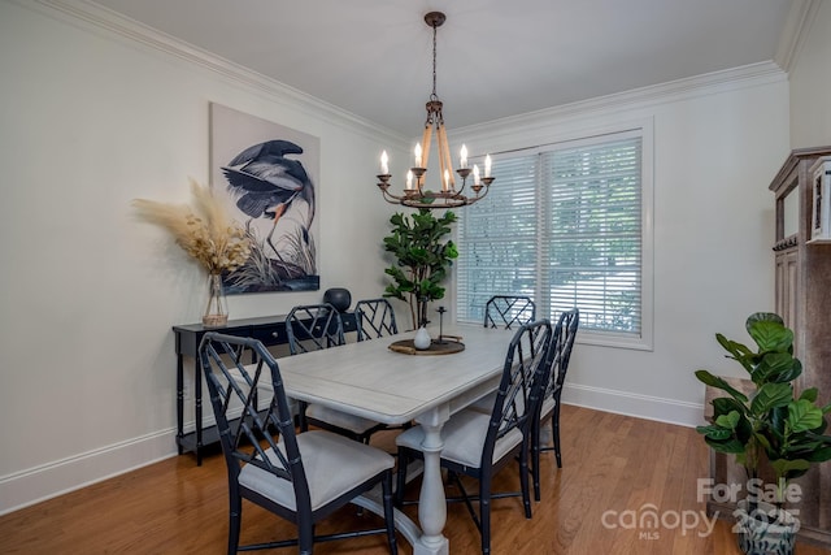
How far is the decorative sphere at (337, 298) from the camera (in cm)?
365.2
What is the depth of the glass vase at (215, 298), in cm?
280.3
